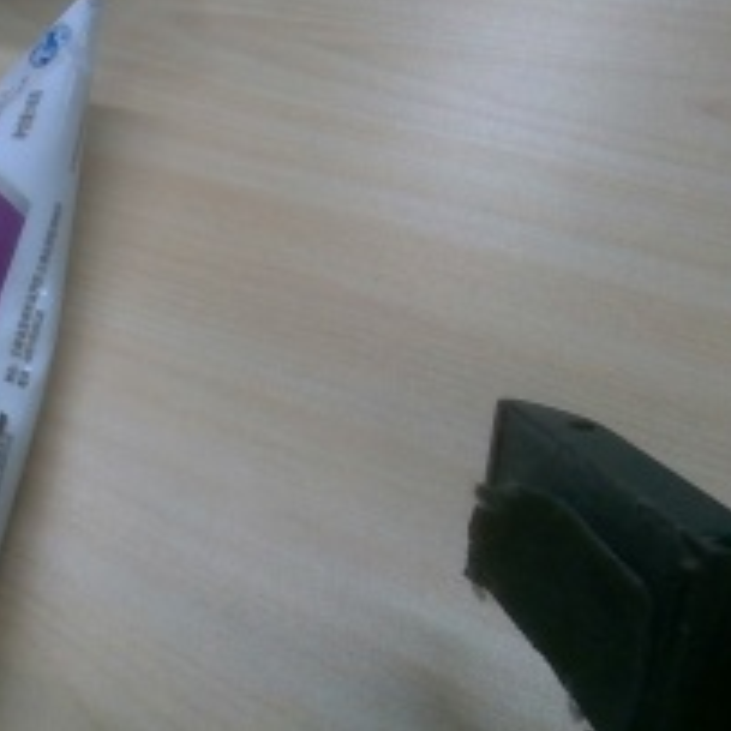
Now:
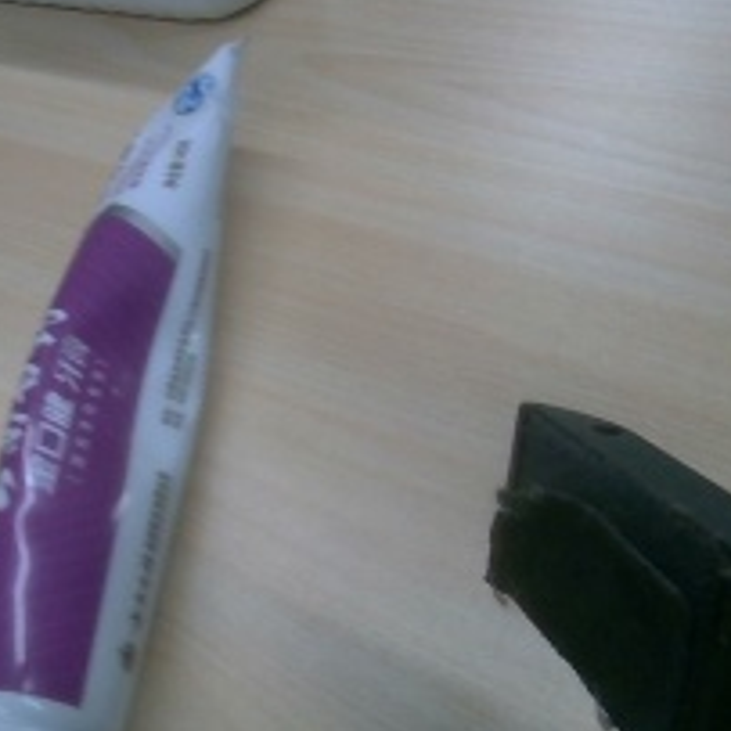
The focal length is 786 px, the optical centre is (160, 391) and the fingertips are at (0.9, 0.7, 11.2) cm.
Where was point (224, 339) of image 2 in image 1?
[75, 295]
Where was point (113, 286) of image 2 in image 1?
out of view
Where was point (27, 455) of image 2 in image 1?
out of view
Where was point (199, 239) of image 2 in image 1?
[50, 192]
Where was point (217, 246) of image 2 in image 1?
[69, 200]
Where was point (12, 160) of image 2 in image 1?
out of view
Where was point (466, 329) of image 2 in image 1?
[324, 283]
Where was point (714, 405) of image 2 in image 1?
[558, 351]
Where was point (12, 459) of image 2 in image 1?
out of view
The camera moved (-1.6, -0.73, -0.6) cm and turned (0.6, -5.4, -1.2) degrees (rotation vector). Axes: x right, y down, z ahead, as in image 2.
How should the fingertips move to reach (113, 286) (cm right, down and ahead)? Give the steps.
In image 1: out of view, so can't triangulate
Depth ≈ 16.9 cm
Right of the camera = (x − centre x) × depth / focal length = (113 − 160) × 16.9 / 786 = -1.0 cm
Down from the camera = (y − centre y) × depth / focal length = (286 − 391) × 16.9 / 786 = -2.3 cm
From the fingertips = (right, down, depth) − fingertips = (-1.0, -2.3, 16.9) − (0.9, 0.7, 11.2) = (-1.9, -3.0, 5.7) cm
Would closing now pinch that exact spot? no
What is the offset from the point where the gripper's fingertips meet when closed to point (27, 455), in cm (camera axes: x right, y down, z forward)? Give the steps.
In image 1: out of view, so can't triangulate
Depth ≈ 14.4 cm
Right of the camera = (x − centre x) × depth / focal length = (27 − 160) × 14.4 / 786 = -2.4 cm
Down from the camera = (y − centre y) × depth / focal length = (455 − 391) × 14.4 / 786 = 1.2 cm
From the fingertips = (right, down, depth) − fingertips = (-2.4, 1.2, 14.4) − (0.9, 0.7, 11.2) = (-3.3, 0.5, 3.2) cm
Would closing now pinch that exact spot? no
